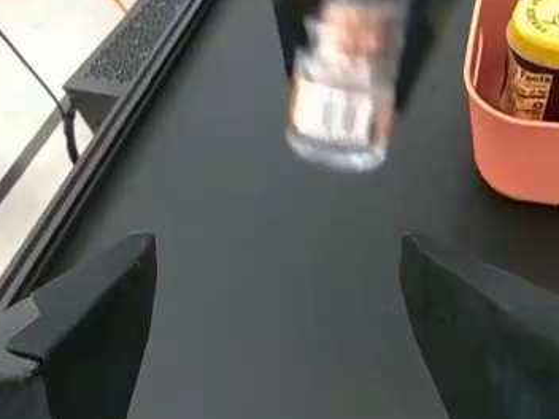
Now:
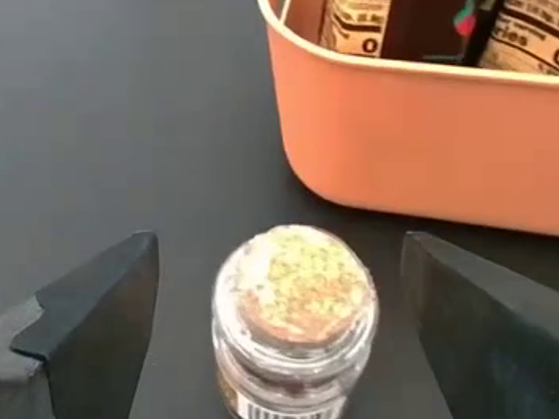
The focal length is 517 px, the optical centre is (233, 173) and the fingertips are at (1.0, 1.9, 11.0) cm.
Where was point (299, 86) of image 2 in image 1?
[489, 132]
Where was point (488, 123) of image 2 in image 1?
out of view
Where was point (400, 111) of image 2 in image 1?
[557, 148]
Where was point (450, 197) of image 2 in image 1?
out of view
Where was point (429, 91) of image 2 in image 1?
out of view
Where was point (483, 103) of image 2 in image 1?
out of view
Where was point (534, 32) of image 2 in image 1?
out of view
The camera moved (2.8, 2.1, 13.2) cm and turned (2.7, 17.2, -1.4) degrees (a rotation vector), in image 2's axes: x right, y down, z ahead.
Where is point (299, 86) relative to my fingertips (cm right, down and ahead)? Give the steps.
Match in image 1: (489, 132)
Lens distortion: small
Without the rotation = (489, 132) rotated by (-2.7, -17.2, 1.4) degrees = (316, 163)
Parallax in y = 163 - 86 = 77 px
Pixels from centre = 163 - 173 = -10 px
Depth = (focal length * move down - pixels from centre * move ahead) / parallax = (517 * 2.1 - (-10) * 13.2) / 77 = (1085.7 - (-132)) / 77 = 1217.7 / 77 = 15.8 cm
Right of the camera = (x - centre x) * depth / focal length = (299 - 233) * 15.8 / 517 = 2.0 cm
Down from the camera = (y - centre y) * depth / focal length = (86 - 173) * 15.8 / 517 = -2.7 cm
Offset = (right, down, depth) - fingertips = (2.0, -2.7, 15.8) - (1.0, 1.9, 11.0) = (1.0, -4.6, 4.8) cm
Between the fingers? no
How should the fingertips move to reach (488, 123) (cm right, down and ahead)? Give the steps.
Match in image 1: out of view, so can't triangulate
Depth: about 14.2 cm
Right of the camera = (x - centre x) * depth / focal length = (488 - 233) * 14.2 / 517 = 7.0 cm
Down from the camera = (y - centre y) * depth / focal length = (123 - 173) * 14.2 / 517 = -1.4 cm
Offset = (right, down, depth) - fingertips = (7.0, -1.4, 14.2) - (1.0, 1.9, 11.0) = (6.0, -3.3, 3.2) cm
Between the fingers? no
